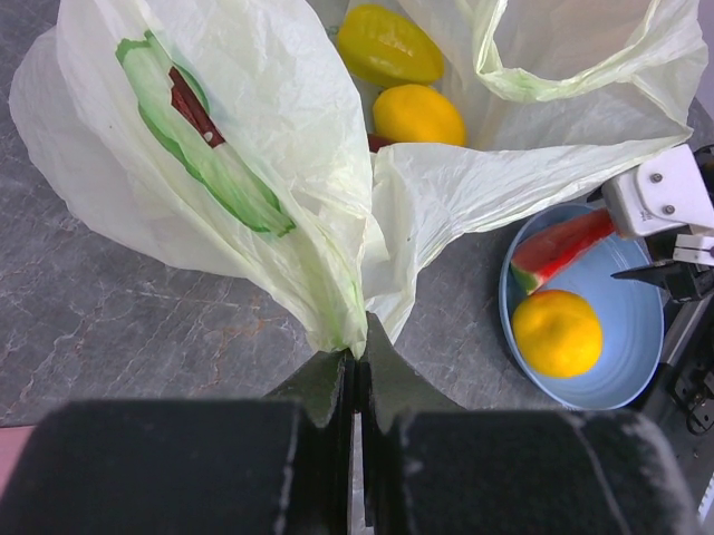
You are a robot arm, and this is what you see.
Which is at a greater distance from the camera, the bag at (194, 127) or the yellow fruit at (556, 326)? Of the bag at (194, 127) and the yellow fruit at (556, 326), the one sitting further away is the yellow fruit.
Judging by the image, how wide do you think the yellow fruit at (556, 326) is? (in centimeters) The breadth of the yellow fruit at (556, 326) is about 6.7 centimeters.
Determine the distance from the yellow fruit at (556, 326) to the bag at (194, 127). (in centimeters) The yellow fruit at (556, 326) and the bag at (194, 127) are 32.8 centimeters apart.
